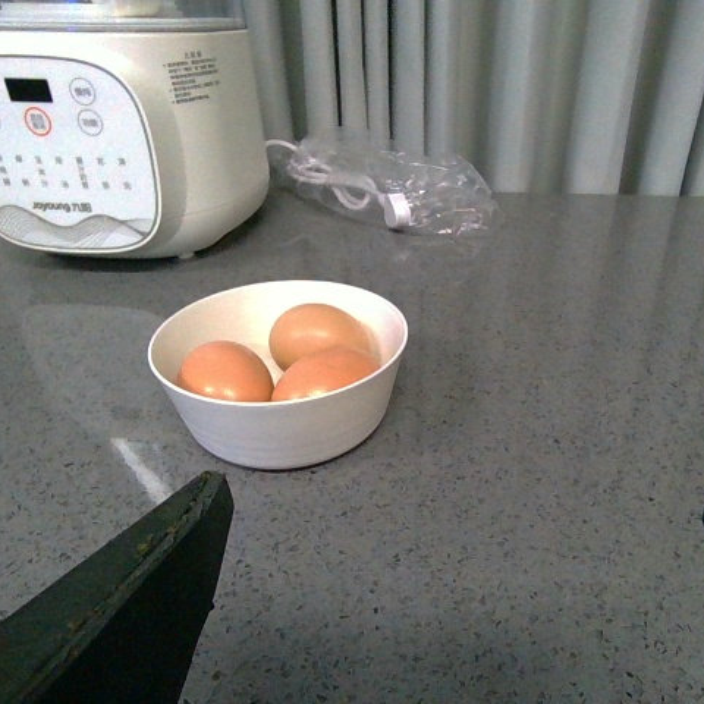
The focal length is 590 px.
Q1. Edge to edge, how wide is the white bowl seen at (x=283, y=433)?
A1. Around 10.3 centimeters, I'd say.

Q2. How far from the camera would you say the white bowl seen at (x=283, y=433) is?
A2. It's roughly 23.8 centimeters from the lens.

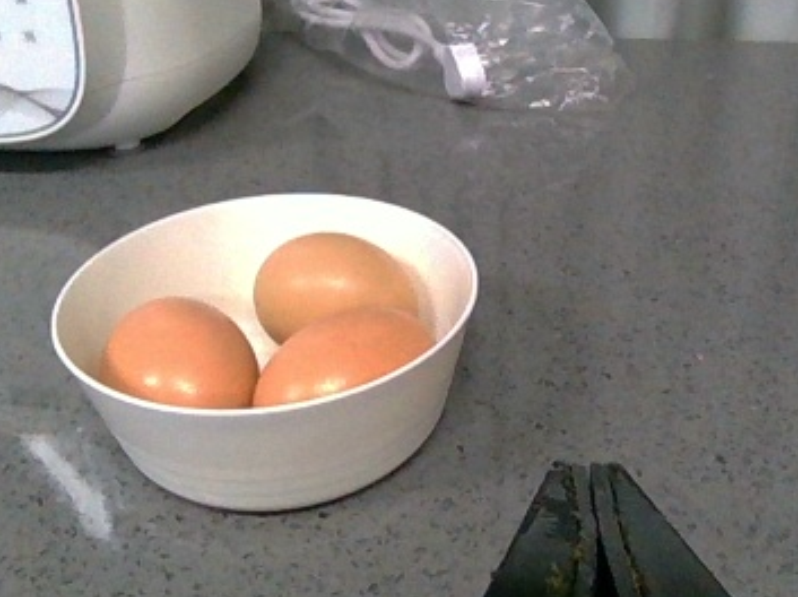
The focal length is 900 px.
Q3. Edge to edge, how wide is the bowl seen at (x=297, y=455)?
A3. Around 10.5 centimeters, I'd say.

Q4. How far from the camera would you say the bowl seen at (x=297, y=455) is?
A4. It's roughly 22.4 centimeters from the lens.

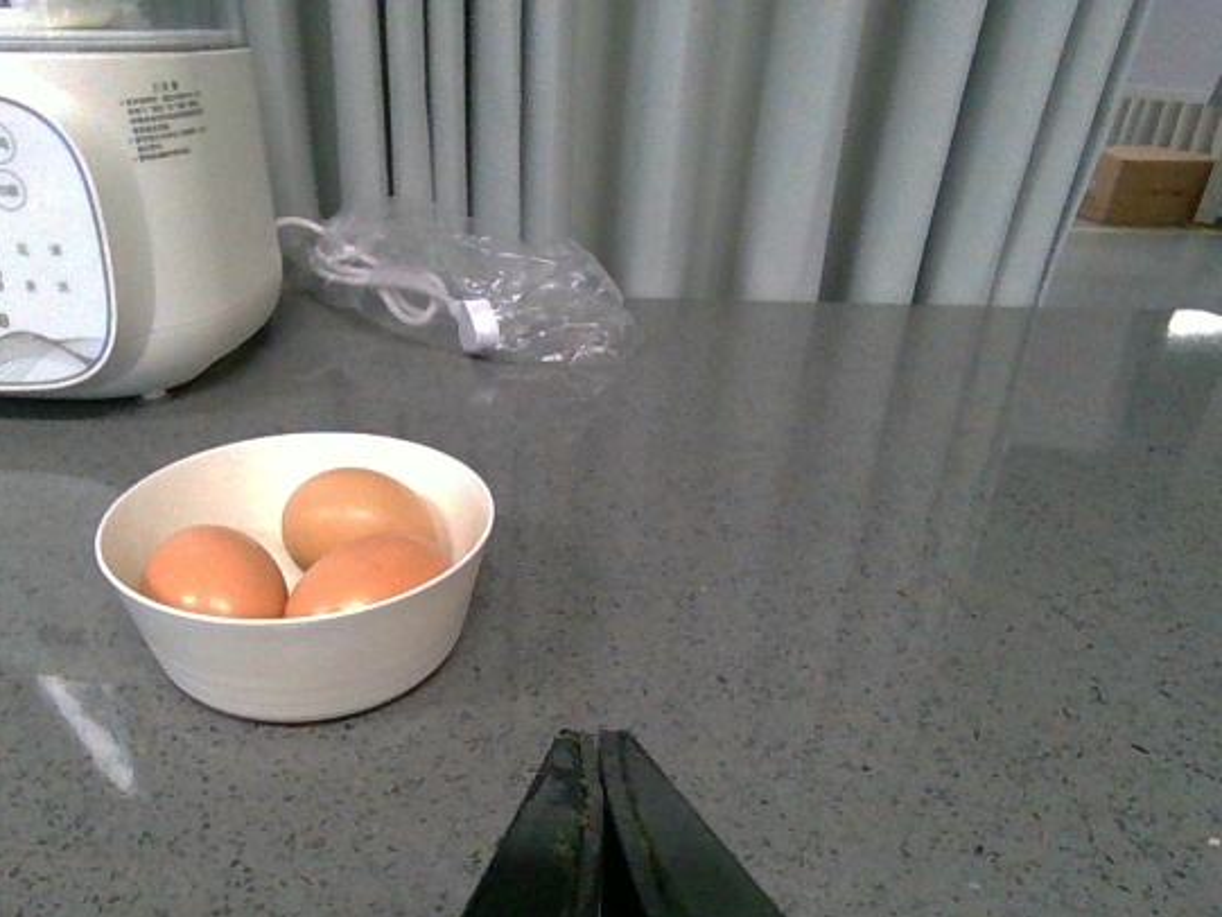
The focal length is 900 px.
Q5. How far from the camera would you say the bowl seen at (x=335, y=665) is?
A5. It's roughly 24.2 centimeters from the lens.

